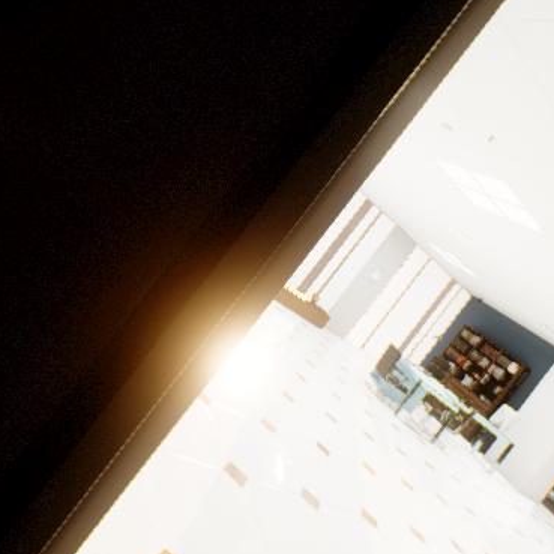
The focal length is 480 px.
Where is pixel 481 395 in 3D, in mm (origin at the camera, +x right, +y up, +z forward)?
(4861, -2724, 11961)

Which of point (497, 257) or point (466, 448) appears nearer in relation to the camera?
point (497, 257)

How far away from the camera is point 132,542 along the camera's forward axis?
7.37ft

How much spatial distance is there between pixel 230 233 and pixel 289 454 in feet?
11.3

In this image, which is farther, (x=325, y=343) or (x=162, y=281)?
(x=325, y=343)

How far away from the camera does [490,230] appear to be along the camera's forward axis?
245 inches

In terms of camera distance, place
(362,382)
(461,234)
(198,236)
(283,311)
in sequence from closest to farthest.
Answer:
(198,236), (461,234), (362,382), (283,311)

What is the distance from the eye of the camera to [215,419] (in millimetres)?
3749

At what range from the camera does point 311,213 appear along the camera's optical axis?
3.66 feet

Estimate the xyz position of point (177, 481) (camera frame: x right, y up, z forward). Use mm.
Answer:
(-538, -1082, 2820)

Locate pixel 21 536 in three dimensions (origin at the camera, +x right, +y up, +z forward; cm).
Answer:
(-56, -55, 115)

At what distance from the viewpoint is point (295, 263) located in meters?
1.16

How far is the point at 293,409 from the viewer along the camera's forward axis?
5175 millimetres

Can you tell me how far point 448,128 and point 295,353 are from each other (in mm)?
4256

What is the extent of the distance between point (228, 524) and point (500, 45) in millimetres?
3033

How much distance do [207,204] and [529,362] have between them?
12.7 meters

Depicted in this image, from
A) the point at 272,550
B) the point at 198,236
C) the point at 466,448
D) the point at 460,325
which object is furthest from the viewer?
the point at 460,325

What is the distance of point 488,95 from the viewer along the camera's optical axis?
10.2 ft

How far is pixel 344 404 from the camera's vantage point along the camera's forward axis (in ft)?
22.3

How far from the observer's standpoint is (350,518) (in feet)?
13.0

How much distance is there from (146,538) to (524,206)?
4.16 meters

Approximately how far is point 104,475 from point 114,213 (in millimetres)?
604

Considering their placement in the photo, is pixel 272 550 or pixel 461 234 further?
pixel 461 234
